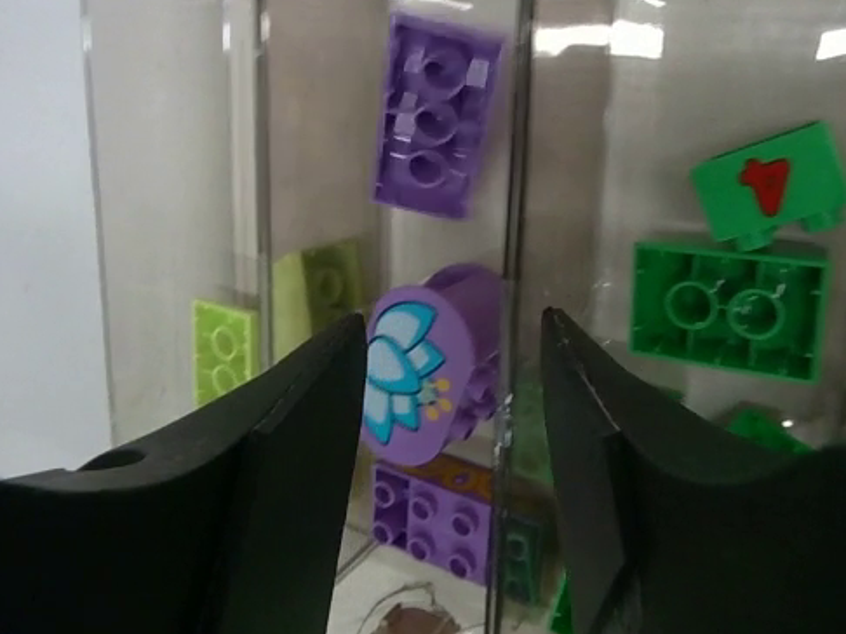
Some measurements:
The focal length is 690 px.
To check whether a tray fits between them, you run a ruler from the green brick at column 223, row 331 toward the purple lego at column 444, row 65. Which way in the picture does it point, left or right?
right
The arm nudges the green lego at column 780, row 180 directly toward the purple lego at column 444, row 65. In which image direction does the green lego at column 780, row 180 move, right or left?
left
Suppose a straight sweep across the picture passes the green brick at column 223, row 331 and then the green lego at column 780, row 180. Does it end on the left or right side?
right
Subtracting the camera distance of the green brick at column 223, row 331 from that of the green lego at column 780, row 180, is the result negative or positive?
negative
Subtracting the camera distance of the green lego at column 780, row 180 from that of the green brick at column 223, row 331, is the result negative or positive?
positive
